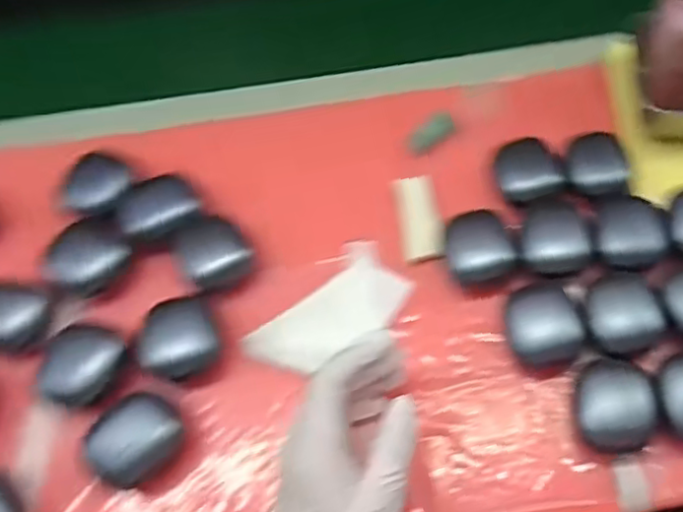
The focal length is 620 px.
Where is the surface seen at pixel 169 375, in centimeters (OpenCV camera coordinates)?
(-10.3, 7.6, 43.4)

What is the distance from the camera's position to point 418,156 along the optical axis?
0.492 m

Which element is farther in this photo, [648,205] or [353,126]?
[353,126]

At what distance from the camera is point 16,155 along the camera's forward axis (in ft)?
1.875

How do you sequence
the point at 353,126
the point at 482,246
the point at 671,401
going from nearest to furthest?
the point at 671,401 < the point at 482,246 < the point at 353,126

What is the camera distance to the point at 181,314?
1.490 ft

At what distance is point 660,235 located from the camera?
1.272 ft

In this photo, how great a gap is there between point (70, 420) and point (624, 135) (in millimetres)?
432

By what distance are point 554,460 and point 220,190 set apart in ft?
0.997

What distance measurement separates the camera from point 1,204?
54.9 cm

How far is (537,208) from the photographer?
42.7cm

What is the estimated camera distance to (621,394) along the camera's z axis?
355mm

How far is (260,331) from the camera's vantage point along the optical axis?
443 millimetres

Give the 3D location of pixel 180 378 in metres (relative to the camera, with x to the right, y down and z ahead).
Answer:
(-0.098, 0.080, 0.443)

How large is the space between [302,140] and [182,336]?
17.6 cm

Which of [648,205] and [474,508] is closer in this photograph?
[474,508]

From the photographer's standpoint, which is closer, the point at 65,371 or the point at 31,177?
the point at 65,371

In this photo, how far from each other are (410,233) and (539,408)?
0.153 m

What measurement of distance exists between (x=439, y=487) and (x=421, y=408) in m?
0.049

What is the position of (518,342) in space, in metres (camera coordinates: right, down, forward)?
(0.116, 0.056, 0.389)

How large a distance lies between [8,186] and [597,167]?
0.458m

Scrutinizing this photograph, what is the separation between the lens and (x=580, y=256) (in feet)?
1.313

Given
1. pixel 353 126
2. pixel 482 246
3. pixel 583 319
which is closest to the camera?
pixel 583 319
